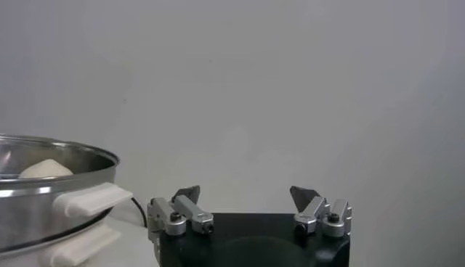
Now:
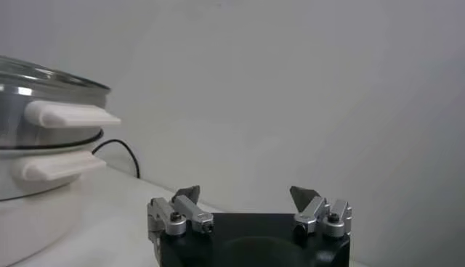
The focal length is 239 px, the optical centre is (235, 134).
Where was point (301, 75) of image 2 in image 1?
[290, 118]
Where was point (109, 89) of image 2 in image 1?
[118, 160]
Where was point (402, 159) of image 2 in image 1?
[392, 187]
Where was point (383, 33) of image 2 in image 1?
[358, 76]
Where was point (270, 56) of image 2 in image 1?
[259, 103]
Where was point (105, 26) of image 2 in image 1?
[103, 86]
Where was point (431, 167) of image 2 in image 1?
[419, 193]
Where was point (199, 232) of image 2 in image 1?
on the gripper
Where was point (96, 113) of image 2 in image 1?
[111, 192]
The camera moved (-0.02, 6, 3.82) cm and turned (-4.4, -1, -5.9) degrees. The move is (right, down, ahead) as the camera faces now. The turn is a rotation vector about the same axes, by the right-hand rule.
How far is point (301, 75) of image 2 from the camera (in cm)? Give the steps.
Same point in image 1: (290, 118)
Lens distortion: small
Corrected for the turn = (290, 118) rotated by (4.4, 1, 5.9) degrees = (297, 105)
Disparity in y = 105 - 75 = 30 px
Pixels from centre = 105 - 134 = -29 px
Depth = (focal length * move down - pixels from centre * move ahead) / disparity = (239 * 6 - (-29) * 3.82) / 30 = (1434 - (-110.78)) / 30 = 1544.78 / 30 = 51.5 cm
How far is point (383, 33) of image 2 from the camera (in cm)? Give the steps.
Same point in image 1: (358, 76)
Lens distortion: small
Corrected for the turn = (358, 76) rotated by (4.4, 1, 5.9) degrees = (372, 69)
Disparity in y = 69 - 33 = 36 px
Pixels from centre = 69 - 134 = -65 px
Depth = (focal length * move down - pixels from centre * move ahead) / disparity = (239 * 6 - (-65) * 3.82) / 36 = (1434 - (-248.3)) / 36 = 1682.3 / 36 = 46.7 cm
